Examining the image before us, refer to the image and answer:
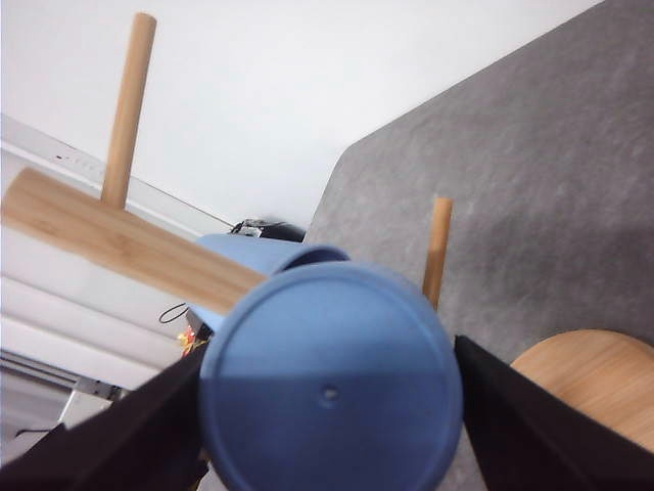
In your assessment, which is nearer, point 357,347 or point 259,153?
point 357,347

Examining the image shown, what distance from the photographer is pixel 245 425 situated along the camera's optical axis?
96 mm

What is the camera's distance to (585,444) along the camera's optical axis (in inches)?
2.99

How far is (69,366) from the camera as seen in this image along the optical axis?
1.966 metres

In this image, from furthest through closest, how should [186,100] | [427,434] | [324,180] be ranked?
[324,180]
[186,100]
[427,434]

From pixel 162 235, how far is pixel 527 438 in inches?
6.30

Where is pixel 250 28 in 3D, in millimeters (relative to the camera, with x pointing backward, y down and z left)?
(-742, -345, 136)

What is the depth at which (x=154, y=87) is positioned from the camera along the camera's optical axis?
1.090 metres

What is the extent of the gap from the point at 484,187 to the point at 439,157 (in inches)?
5.19

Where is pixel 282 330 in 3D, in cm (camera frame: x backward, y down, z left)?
(-9.8, 1.8, 1.1)

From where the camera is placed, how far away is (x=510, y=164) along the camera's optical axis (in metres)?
0.485

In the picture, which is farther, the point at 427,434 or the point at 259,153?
the point at 259,153

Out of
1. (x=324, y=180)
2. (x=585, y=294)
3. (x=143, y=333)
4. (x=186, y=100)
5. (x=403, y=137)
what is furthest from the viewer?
(x=143, y=333)

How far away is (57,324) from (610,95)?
7.013ft

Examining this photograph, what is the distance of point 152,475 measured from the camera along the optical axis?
0.087 metres

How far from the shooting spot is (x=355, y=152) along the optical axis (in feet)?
3.044

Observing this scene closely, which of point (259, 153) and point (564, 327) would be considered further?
point (259, 153)

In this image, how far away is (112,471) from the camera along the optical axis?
74mm

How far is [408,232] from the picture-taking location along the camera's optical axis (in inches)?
23.97

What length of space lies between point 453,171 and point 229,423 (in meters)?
0.524

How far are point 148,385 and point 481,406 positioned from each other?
73 millimetres

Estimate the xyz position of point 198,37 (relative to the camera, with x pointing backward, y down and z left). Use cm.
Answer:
(-82.5, -36.7, 24.3)

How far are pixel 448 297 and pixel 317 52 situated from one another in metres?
0.461
